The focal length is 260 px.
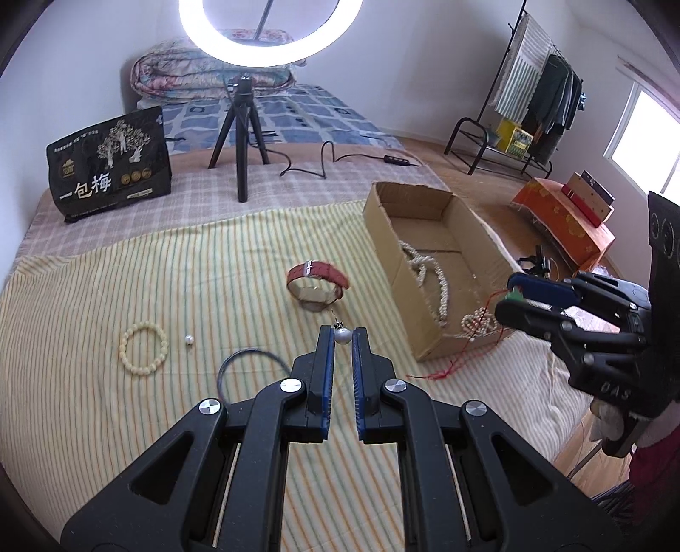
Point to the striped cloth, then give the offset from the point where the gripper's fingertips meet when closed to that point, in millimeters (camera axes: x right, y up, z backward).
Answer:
[127,289], offset (-251, 9, -101)

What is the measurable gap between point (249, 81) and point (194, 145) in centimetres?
28.8

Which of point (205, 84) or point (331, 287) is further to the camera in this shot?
point (205, 84)

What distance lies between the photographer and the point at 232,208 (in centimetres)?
36.6

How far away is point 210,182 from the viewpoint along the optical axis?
40.1 cm

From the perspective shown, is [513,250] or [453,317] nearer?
[453,317]

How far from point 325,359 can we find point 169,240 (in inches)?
12.24

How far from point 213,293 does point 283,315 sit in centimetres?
8.3

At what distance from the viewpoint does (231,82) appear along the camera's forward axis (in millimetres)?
806

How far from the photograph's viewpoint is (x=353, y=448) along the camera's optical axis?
0.193 meters

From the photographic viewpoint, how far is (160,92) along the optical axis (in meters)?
0.672

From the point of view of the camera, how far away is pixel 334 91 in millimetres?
1421

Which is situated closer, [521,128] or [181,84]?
[181,84]

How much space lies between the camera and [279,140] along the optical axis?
23.69 inches

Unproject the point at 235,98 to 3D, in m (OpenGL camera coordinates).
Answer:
(-0.164, 0.264, -0.322)

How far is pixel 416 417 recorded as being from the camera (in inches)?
2.51

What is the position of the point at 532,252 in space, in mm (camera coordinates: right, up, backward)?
(1077, 87, -1188)

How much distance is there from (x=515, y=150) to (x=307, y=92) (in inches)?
70.71
